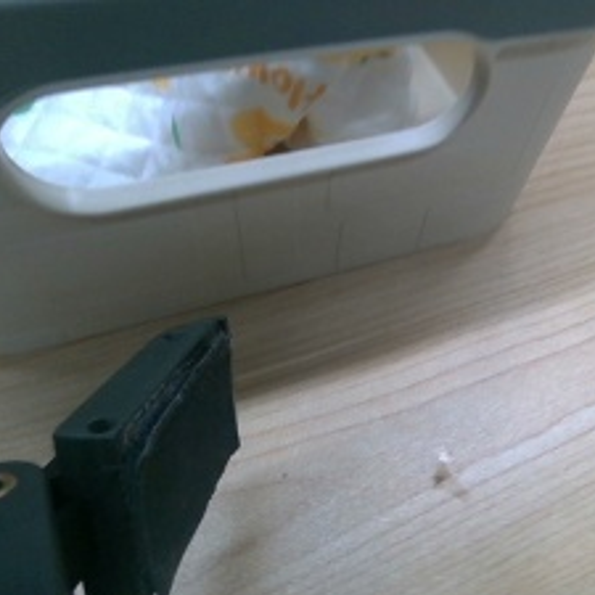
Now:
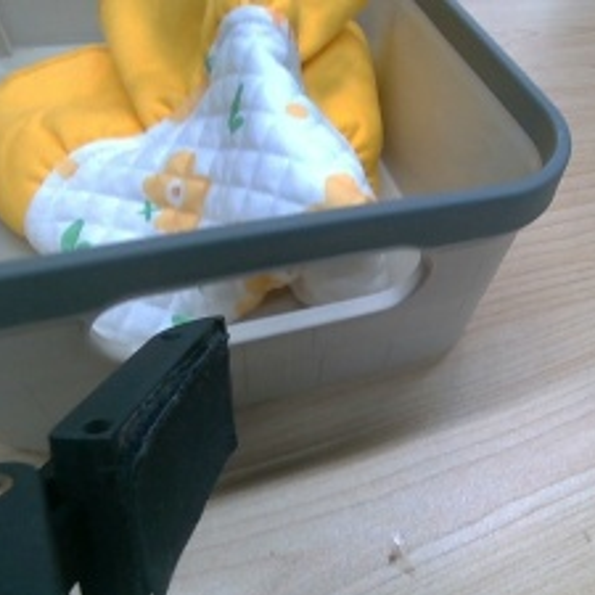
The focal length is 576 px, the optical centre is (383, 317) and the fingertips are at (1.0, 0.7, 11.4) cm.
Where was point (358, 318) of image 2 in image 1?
[389, 161]
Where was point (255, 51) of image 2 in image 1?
out of view
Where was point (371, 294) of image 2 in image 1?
[406, 129]
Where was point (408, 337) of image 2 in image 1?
[450, 202]
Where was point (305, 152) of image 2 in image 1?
out of view
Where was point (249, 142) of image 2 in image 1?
out of view
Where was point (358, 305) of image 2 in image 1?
[388, 143]
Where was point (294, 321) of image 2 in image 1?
[303, 162]
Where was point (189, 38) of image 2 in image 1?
out of view
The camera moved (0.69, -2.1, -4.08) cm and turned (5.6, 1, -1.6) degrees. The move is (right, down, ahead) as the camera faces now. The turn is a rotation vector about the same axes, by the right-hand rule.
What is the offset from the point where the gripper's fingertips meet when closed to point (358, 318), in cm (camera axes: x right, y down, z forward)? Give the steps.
In image 1: (389, 161)
Lens distortion: small
With the camera's turn undone = (389, 161) rotated by (-5.6, -1, 1.6) degrees = (382, 220)
Disparity in y = 220 − 318 = -98 px
Pixels from centre = 220 − 317 = -97 px
Depth = (focal length × move down − pixels from centre × move ahead) ÷ disparity = (576 × (-2.1) − (-97) × (-4.08)) ÷ (-98) = (-1209.6 − 395.76) ÷ (-98) = -1605.36 ÷ (-98) = 16.4 cm
Right of the camera = (x − centre x) × depth ÷ focal length = (358 − 383) × 16.4 ÷ 576 = -0.7 cm
Down from the camera = (y − centre y) × depth ÷ focal length = (318 − 317) × 16.4 ÷ 576 = 0.0 cm
Offset = (right, down, depth) − fingertips = (-0.7, 0.0, 16.4) − (1.0, 0.7, 11.4) = (-1.7, -0.7, 5.0) cm
Between the fingers? no
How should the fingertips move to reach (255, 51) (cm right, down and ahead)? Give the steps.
In image 1: out of view, so can't triangulate
Depth ≈ 17.5 cm
Right of the camera = (x − centre x) × depth ÷ focal length = (255 − 383) × 17.5 ÷ 576 = -3.9 cm
Down from the camera = (y − centre y) × depth ÷ focal length = (51 − 317) × 17.5 ÷ 576 = -8.1 cm
Offset = (right, down, depth) − fingertips = (-3.9, -8.1, 17.5) − (1.0, 0.7, 11.4) = (-4.9, -8.8, 6.1) cm
Between the fingers? no
